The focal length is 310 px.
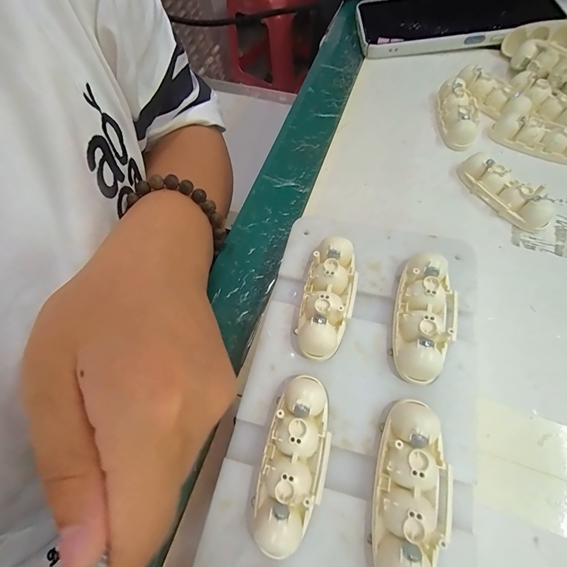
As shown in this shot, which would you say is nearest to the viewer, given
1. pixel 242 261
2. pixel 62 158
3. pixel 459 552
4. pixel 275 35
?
pixel 459 552

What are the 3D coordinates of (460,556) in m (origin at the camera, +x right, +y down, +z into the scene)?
(0.065, 0.100, 0.115)

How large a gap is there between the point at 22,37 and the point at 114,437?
15.3cm

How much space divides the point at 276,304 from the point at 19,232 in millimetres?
118

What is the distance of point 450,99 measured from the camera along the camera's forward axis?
0.233 metres

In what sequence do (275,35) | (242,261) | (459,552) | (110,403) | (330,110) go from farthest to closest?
(275,35) → (330,110) → (242,261) → (459,552) → (110,403)

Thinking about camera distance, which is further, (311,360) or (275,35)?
(275,35)

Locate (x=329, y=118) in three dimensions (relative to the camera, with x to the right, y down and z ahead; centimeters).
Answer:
(3.6, -13.0, 24.9)

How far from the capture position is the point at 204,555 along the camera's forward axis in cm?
11.9

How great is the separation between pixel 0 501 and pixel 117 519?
0.108 m

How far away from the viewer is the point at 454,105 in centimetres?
22.8

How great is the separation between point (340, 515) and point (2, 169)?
7.60 inches

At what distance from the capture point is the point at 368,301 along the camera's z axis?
164mm

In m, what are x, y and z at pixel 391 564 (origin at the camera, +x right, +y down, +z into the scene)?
(0.037, 0.096, 0.108)

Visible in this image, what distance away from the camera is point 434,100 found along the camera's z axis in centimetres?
24.8

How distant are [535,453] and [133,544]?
16.6 cm

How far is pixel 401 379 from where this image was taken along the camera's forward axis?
0.142 metres

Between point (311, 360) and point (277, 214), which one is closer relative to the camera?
point (311, 360)

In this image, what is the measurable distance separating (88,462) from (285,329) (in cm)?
9.2

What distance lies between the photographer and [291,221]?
210 millimetres

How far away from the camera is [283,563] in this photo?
4.62 inches

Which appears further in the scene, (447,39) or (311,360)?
(447,39)

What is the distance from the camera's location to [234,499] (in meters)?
0.127
